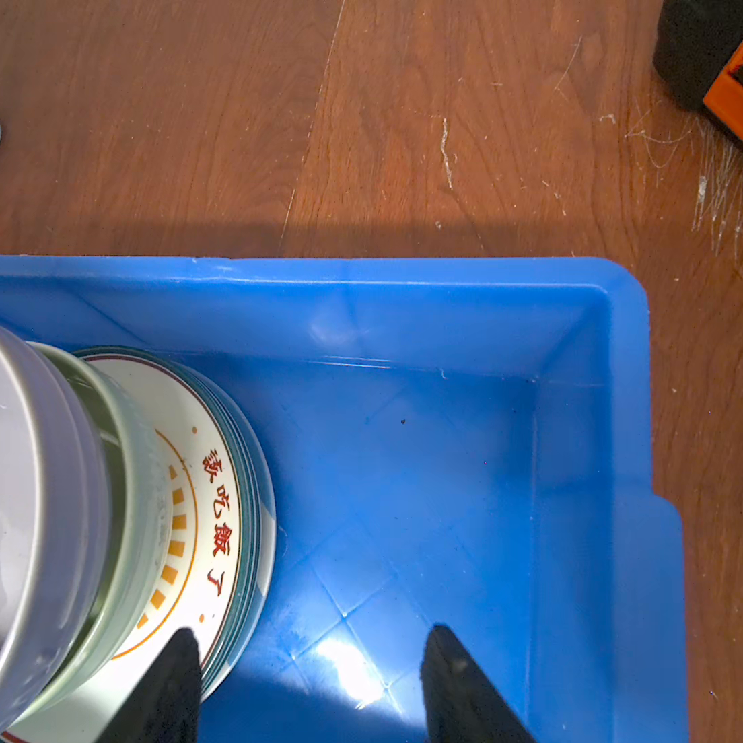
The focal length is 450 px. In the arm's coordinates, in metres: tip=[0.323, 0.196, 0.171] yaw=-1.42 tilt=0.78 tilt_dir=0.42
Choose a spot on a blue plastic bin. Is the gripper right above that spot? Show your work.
Blue plastic bin: pixel (441, 391)
Going straight down, the gripper lands at: (381, 576)
Gap right in the image: about 0.038 m
Gap up in the image: about 0.093 m
Image right, in the arm's axes = (cos(yaw), sin(yaw)) = (cos(-1.42), sin(-1.42)) = (0.150, -0.989)
Image up, in the arm's axes = (-sin(yaw), cos(yaw)) = (0.989, 0.150)
Move = gap right * image right + gap up * image up = 0.038 * (0.150, -0.989) + 0.093 * (0.989, 0.150) = (0.098, -0.024) m
Target = tip + move = (0.323, 0.196) + (0.098, -0.024) = (0.421, 0.172) m
Length of the move = sqrt(0.098^2 + (-0.024)^2) = 0.101 m
Lined up (within 0.02 m)? 0.101 >= 0.02, so no
